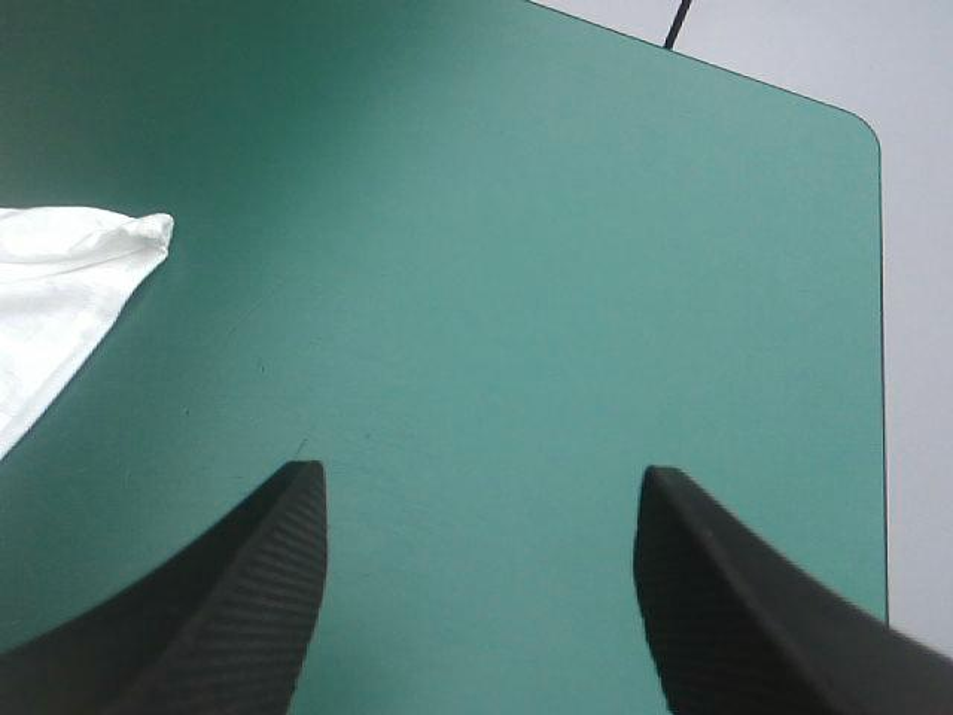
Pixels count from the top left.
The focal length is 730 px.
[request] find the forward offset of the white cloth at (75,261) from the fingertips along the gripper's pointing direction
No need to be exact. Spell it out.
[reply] Three hundred sixteen millimetres
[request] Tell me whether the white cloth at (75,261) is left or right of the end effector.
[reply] Left
